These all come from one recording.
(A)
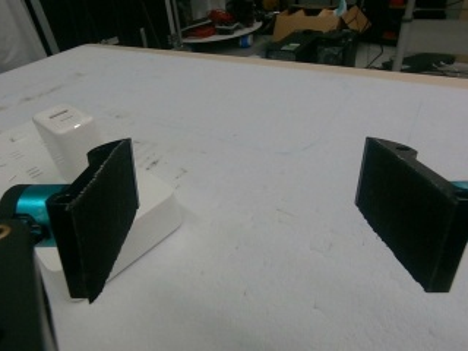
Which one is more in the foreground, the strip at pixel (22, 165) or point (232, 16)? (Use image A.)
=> the strip at pixel (22, 165)
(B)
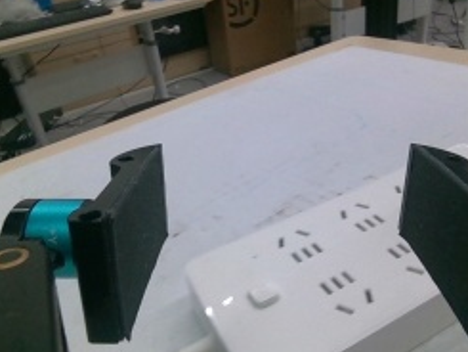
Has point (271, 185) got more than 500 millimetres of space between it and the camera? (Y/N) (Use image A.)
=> N
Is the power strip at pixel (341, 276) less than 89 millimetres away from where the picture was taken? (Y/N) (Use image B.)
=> N
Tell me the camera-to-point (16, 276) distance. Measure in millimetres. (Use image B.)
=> around 64 millimetres
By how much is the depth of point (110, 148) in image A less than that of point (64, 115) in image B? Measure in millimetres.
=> 2188 millimetres
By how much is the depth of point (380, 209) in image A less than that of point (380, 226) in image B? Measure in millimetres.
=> 128 millimetres
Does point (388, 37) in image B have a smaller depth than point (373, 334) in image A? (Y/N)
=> N
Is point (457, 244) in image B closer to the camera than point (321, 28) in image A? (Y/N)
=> Y
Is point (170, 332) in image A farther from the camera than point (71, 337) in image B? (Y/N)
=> N
